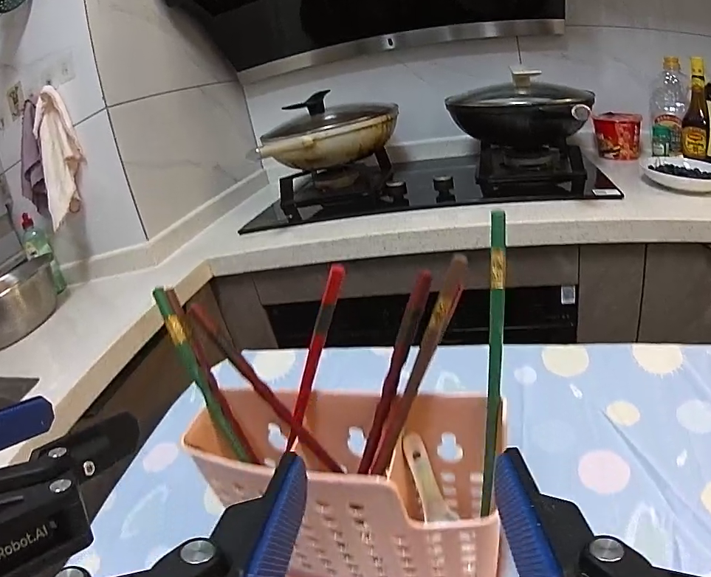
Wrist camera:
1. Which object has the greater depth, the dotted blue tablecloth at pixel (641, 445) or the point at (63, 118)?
The point at (63, 118)
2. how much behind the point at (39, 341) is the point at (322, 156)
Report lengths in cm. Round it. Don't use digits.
Twenty-one centimetres
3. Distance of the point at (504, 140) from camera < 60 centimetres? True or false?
False
